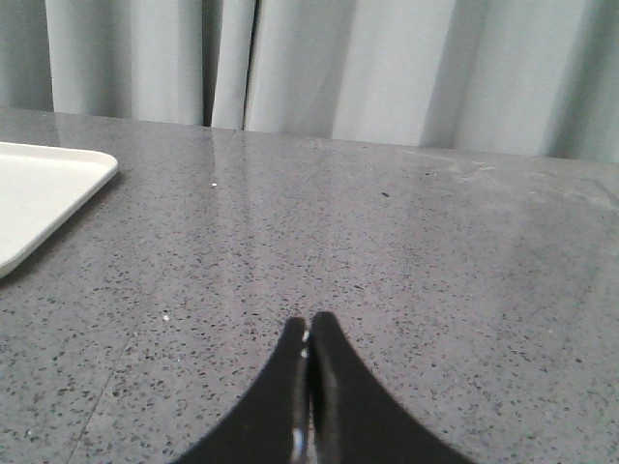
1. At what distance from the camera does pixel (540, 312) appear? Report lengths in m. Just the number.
0.297
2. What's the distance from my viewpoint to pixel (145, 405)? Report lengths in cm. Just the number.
20.3
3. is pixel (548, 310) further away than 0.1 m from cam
yes
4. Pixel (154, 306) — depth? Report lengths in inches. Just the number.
10.4
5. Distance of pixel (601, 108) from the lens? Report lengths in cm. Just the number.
65.3
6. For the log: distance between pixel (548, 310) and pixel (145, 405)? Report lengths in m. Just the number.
0.242
